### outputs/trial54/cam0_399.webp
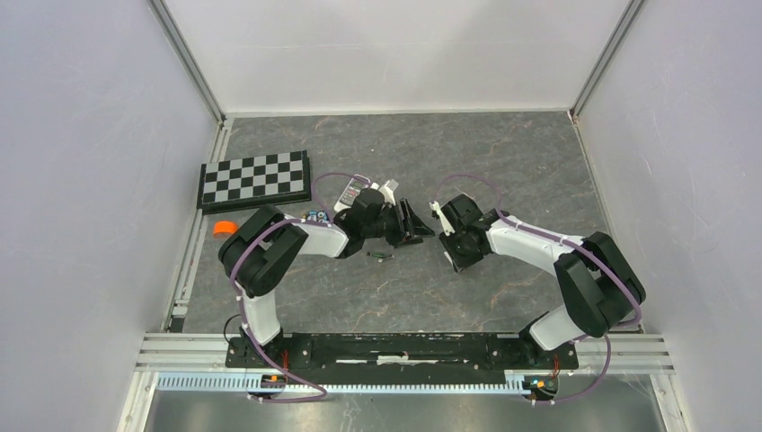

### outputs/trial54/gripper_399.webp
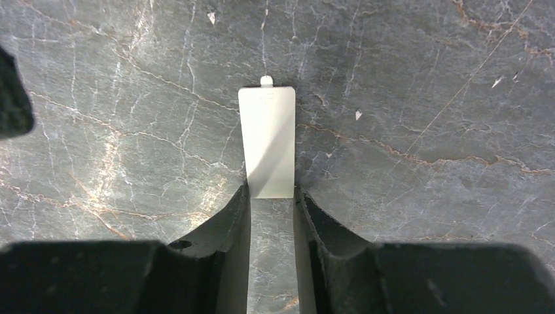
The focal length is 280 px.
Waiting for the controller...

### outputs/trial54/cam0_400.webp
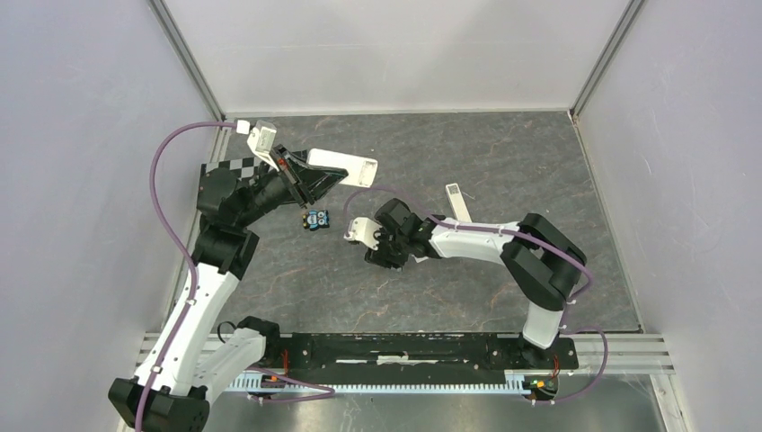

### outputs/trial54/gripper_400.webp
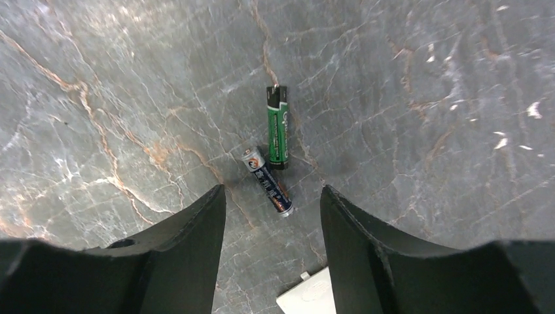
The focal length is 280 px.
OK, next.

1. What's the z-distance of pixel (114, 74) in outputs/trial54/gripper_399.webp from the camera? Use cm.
11.7 cm
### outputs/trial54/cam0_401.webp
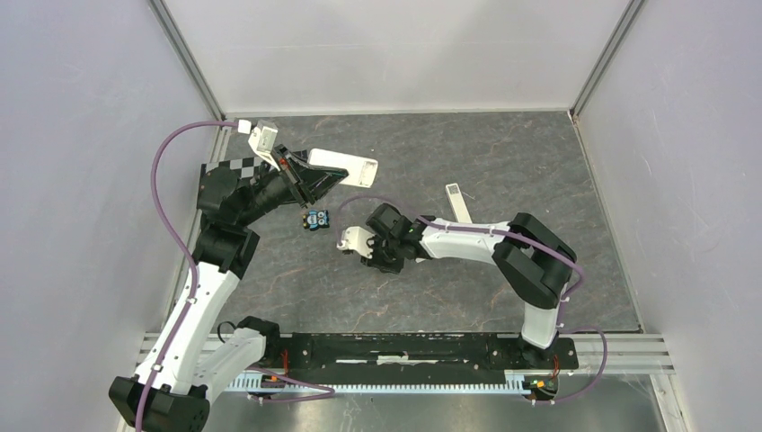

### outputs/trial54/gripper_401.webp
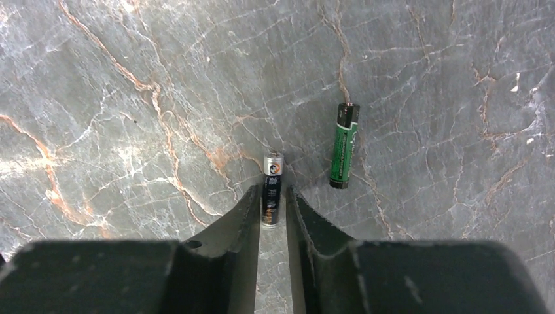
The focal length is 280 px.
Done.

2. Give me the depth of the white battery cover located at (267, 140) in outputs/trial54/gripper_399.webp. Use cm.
13.2 cm
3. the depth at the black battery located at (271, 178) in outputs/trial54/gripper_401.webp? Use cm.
14.5 cm
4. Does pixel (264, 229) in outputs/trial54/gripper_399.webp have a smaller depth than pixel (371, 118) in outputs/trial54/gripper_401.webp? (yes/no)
no
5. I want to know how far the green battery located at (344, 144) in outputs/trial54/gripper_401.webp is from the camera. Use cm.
13.6 cm
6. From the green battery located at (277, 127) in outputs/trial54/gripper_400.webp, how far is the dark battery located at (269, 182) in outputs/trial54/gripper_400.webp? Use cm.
2.9 cm
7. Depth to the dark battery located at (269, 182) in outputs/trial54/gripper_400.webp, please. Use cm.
14.9 cm
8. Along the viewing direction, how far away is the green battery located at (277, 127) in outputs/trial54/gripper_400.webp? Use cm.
14.0 cm
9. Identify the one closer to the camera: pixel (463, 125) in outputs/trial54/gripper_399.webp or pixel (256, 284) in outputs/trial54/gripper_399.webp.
pixel (463, 125) in outputs/trial54/gripper_399.webp
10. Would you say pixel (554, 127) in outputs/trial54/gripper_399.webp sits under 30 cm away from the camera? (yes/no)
yes
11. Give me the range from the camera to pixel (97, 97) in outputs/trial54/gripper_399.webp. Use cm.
12.2 cm
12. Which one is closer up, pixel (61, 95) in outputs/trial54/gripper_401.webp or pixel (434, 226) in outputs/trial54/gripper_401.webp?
pixel (61, 95) in outputs/trial54/gripper_401.webp
